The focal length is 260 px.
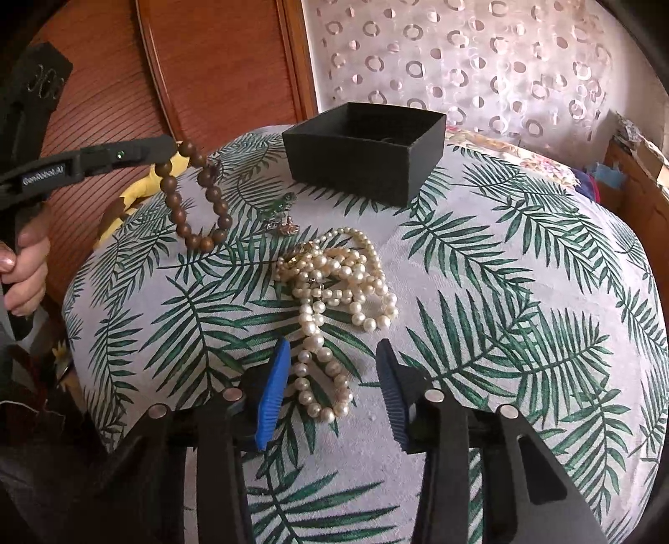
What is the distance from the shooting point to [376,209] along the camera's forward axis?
0.208 metres

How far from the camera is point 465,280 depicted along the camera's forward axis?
15.3 cm

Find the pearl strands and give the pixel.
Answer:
[339,285]

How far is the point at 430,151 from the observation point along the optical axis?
206 millimetres

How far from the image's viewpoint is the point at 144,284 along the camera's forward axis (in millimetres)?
195

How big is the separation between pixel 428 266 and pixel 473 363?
2.81 inches

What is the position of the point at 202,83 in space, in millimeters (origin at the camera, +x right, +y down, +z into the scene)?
(-486, -743, 652)

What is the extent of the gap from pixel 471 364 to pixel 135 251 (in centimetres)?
33.2

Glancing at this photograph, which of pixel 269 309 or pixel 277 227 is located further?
pixel 277 227

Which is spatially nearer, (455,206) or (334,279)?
(334,279)

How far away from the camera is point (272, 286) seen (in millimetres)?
172

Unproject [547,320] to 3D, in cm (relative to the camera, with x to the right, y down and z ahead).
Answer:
(14.1, 2.5, 12.4)

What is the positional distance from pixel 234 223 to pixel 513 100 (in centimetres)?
204.6

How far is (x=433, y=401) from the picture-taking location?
72 millimetres

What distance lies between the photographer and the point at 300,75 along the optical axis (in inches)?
39.92

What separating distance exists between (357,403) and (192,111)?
1032 millimetres

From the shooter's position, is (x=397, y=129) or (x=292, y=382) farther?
(x=397, y=129)

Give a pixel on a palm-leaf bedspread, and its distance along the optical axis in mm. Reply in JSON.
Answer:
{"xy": [523, 293], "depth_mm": 139}

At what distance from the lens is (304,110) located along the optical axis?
118.3cm
